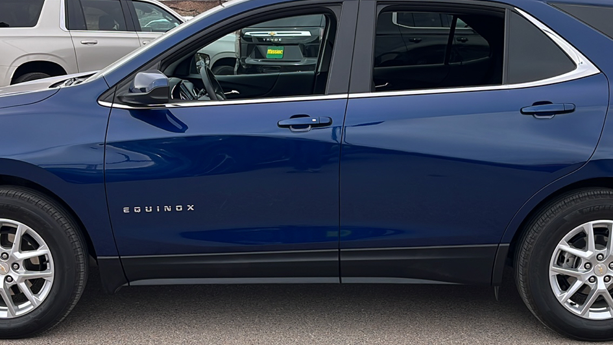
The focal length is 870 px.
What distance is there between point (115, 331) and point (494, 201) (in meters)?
2.08

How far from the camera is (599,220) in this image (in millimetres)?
4254

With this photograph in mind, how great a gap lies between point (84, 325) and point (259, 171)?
52.6 inches

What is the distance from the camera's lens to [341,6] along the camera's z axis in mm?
4440

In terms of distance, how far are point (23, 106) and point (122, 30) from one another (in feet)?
28.0

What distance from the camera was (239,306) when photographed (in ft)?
16.3

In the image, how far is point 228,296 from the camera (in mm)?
5137

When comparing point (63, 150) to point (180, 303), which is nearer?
point (63, 150)

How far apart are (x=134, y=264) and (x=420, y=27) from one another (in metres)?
1.94

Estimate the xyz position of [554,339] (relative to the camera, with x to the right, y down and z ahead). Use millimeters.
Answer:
(1277, 861, 4449)

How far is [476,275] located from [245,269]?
117 cm

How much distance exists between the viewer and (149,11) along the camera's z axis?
1326cm

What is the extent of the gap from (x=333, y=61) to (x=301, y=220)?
0.82 metres

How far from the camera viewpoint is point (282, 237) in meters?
4.31

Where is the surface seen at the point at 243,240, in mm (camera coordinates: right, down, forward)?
(-313, 337, 4312)

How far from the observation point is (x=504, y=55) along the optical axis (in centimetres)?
436

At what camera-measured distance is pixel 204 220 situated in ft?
14.1

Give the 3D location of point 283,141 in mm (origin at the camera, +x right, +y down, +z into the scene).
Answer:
(-110, -152, 4216)

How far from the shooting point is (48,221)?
4265 millimetres
